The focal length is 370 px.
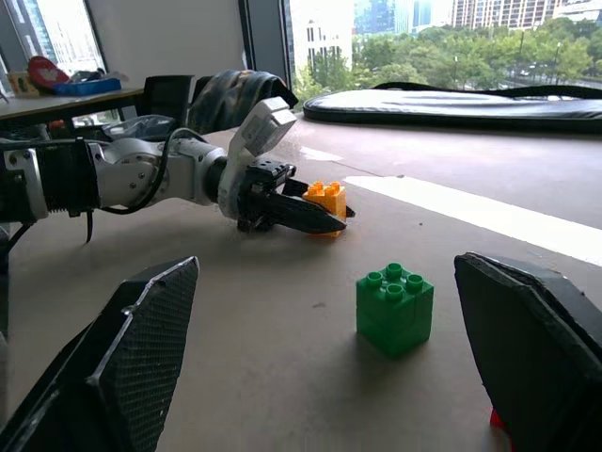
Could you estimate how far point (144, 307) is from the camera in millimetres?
70

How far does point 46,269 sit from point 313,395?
0.896 ft

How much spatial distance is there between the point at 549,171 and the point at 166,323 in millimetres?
466

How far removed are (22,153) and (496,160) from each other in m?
0.502

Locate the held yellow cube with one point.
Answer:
(326, 201)

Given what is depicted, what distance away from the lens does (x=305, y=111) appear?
79.0cm

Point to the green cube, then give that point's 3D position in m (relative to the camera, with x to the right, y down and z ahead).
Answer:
(395, 309), at (0.052, 0.043, 0.193)

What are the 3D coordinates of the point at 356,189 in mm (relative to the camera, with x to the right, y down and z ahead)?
(70, -41, 426)

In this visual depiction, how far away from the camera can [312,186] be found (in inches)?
13.24

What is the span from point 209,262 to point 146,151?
0.123 m

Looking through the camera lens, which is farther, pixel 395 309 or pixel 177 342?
pixel 395 309

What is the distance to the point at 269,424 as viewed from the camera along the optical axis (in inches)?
7.21

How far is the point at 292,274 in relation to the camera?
0.295 metres

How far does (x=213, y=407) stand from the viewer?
0.638 ft

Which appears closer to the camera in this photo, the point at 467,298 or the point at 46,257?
the point at 467,298

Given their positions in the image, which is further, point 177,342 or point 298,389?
point 298,389

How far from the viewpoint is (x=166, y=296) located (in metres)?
0.080

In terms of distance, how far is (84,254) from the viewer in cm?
34.9

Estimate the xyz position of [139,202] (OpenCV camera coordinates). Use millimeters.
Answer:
(-149, -22, 357)
